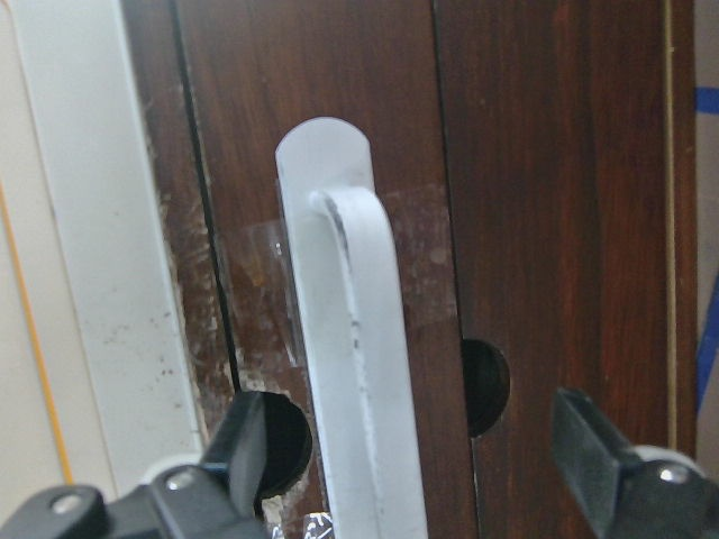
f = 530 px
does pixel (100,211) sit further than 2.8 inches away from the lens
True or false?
true
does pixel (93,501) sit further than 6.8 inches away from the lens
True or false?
false
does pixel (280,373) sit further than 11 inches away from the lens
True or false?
false
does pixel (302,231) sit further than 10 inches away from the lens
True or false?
false
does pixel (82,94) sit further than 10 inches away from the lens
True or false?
false
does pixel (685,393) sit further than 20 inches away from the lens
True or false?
false
